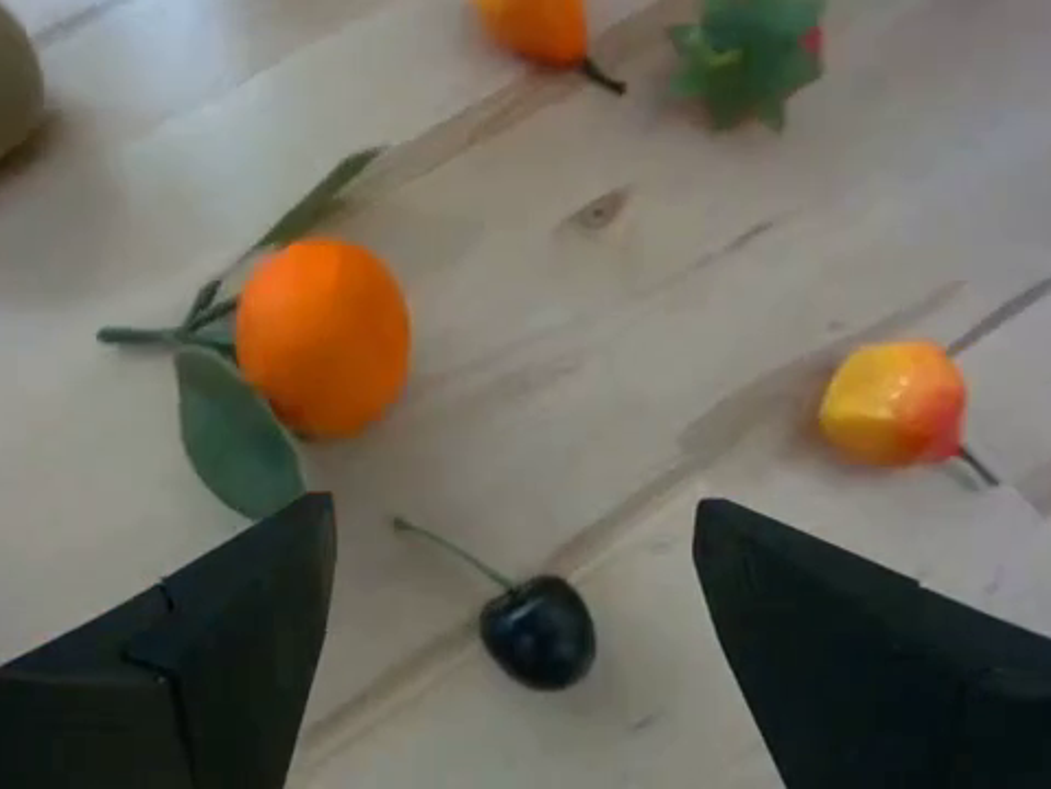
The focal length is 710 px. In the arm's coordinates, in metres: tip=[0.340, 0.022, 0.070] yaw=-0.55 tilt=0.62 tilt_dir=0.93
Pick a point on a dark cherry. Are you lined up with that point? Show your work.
Dark cherry: pixel (537, 632)
Where the gripper would land if lowered vertically: (480, 551)
Error right in the image ≈ 0.011 m
Error up in the image ≈ -0.018 m
Image right, in the arm's axes = (cos(yaw), sin(yaw)) = (cos(-0.55), sin(-0.55)) = (0.853, -0.523)
Image up, in the arm's axes = (-sin(yaw), cos(yaw)) = (0.523, 0.853)
Move = error right × image right + error up × image up = 0.011 × (0.853, -0.523) + (-0.018) × (0.523, 0.853) = (0.000, -0.021) m
Goal = tip + move = (0.340, 0.022) + (0.000, -0.021) = (0.340, 0.001) m
Distance to move = √(0.000² + (-0.021)²) = 0.021 m
Lined up (within 0.02 m)? 0.021 ≥ 0.02, so no
